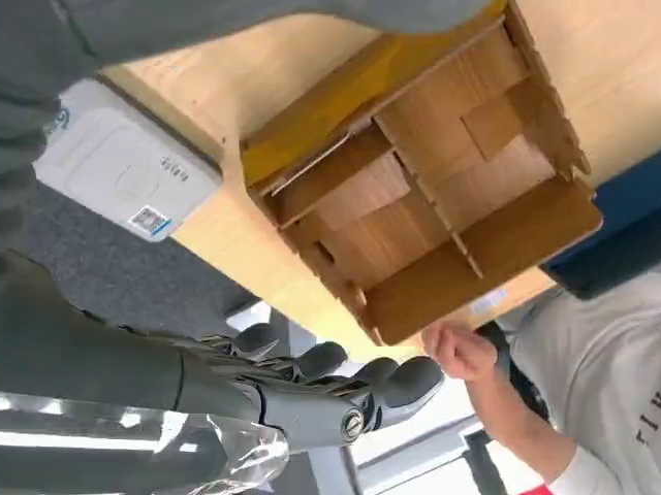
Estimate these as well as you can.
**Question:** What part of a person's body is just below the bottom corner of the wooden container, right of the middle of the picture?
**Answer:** Hand

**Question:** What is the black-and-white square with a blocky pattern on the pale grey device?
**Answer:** It looks like a QR code label.

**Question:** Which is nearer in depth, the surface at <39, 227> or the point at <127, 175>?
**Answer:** the point at <127, 175>

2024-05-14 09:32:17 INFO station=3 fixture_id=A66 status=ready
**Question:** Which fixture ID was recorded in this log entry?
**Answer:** The fixture ID recorded is A66.

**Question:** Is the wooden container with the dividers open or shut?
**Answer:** Open

